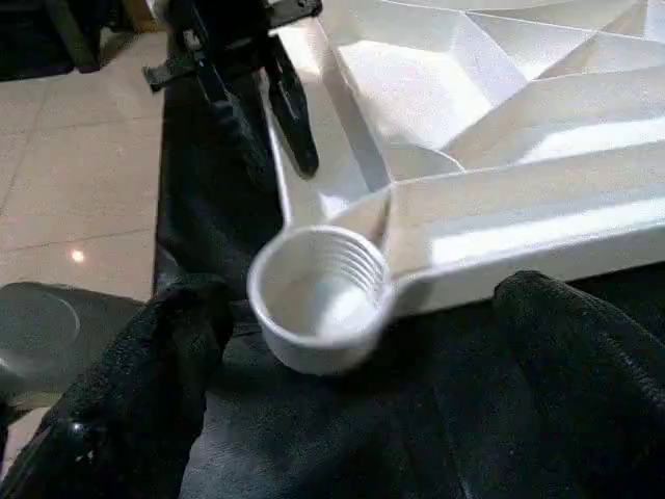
The point at <210, 434> nearer to the lens than the point at <526, 50>? (yes/no) Yes.
Depth estimate for the point at <82, 430>, please. Give it in cm. No need to be exact. Tell me briefly. It's about 5 cm away.
Say how far the point at <261, 126> is from the point at <635, 355>. Give it in cm. No need to be exact. Tell me briefly. Estimated: 25 cm.
Which is further into the scene, the point at <350, 16> or the point at <243, 310>? Tell me briefly. I think the point at <350, 16>.
Which one is farther, camera-wise: the point at <261, 126> or the point at <635, 355>? Tell me briefly. It would be the point at <261, 126>.
What's the distance between the point at <350, 16> and the point at <243, 310>, in cm? No need to be exact. Tell me briefly. It's about 28 cm.
